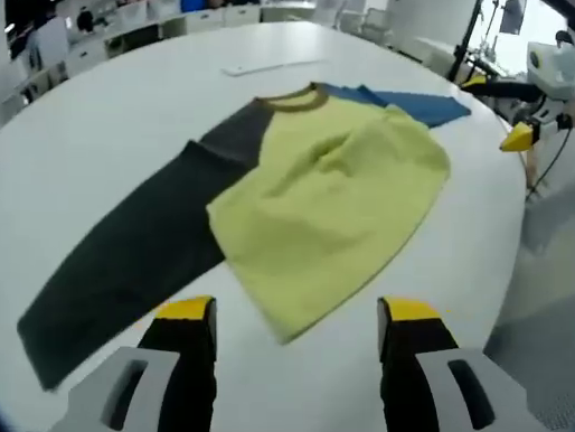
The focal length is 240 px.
What's the camera depth reading for the spot at <283, 124>?
Answer: The depth of the spot at <283, 124> is 30.1cm.
Pick the nearer of the thin white strip @ <263, 65> and the brown collar @ <295, 101>.
Answer: In the comparison between the thin white strip @ <263, 65> and the brown collar @ <295, 101>, the closer to the camera is the brown collar.
Depth to the dark grey sleeve @ <129, 261>, please.
Answer: In camera coordinates, the dark grey sleeve @ <129, 261> has a depth of 17.2cm.
From the camera, how far is the spot at <251, 118>?
Answer: From the viewpoint of this photo, the spot at <251, 118> is 30.6cm away.
